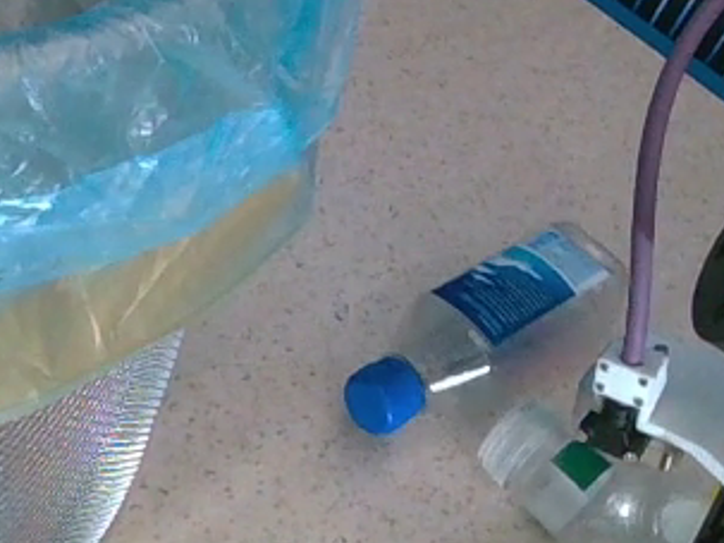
From the viewpoint of this photo, the spot at (424, 345) is 42.5 centimetres away.
From the viewpoint of this photo, the spot at (569, 228) is 48.6 centimetres away.
From the viewpoint of this photo, the blue-capped bottle at (483, 324) is 41.5 centimetres away.
From the viewpoint of this photo, the spot at (240, 534) is 38.1 centimetres away.
From the viewpoint of this photo, the spot at (517, 331) is 42.0 centimetres away.
From the viewpoint of this photo, the spot at (280, 321) is 45.8 centimetres away.
